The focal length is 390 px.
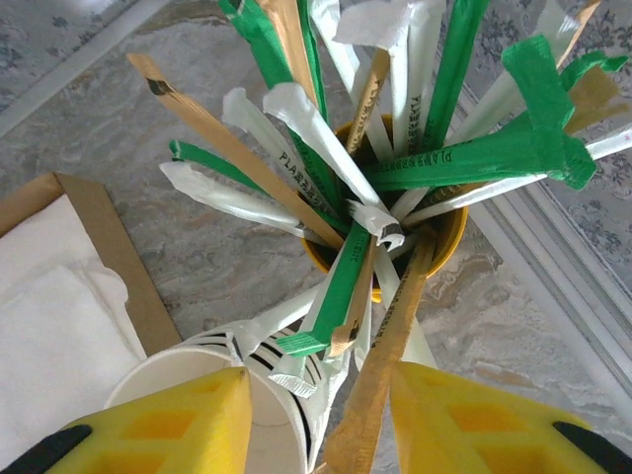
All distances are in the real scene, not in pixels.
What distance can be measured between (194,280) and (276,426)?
219 mm

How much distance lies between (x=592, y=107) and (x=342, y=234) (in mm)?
126

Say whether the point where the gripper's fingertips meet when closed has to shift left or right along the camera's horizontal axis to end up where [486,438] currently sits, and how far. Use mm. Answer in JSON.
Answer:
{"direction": "right", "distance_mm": 25}

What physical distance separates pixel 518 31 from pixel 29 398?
476 millimetres

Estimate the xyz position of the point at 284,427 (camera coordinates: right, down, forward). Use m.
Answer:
(-0.012, 0.070, 0.142)

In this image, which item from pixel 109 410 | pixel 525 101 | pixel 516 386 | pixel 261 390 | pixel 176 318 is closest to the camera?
pixel 109 410

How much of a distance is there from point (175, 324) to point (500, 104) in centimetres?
30.5

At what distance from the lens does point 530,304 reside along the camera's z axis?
0.302 m

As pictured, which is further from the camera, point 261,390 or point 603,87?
point 261,390

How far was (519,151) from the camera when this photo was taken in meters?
0.124

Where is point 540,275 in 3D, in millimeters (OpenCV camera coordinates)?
(183, 31, 313)

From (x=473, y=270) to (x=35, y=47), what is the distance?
1.451 feet

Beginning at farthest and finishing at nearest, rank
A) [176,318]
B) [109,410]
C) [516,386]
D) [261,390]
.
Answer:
[176,318] > [516,386] > [261,390] > [109,410]

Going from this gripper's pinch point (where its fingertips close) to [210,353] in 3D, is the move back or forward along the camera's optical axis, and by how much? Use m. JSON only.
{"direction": "forward", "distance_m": 0.054}

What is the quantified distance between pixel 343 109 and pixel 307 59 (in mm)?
181

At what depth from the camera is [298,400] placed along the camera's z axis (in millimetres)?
143

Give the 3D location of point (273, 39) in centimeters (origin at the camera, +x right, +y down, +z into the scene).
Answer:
(-1.6, -7.2, 13.8)

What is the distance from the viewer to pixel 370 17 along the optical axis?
0.394 feet

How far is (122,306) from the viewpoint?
0.317m

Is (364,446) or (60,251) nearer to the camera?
(364,446)

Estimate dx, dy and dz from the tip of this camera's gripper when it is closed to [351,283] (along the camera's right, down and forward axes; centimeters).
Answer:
(1.1, -1.8, 5.1)

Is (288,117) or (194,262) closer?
(288,117)

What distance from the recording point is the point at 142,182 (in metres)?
0.349

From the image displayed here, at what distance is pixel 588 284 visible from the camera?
32.4 cm

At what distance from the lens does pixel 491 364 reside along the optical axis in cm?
30.3

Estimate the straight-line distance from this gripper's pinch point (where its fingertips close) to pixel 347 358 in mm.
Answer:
61

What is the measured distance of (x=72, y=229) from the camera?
325 mm
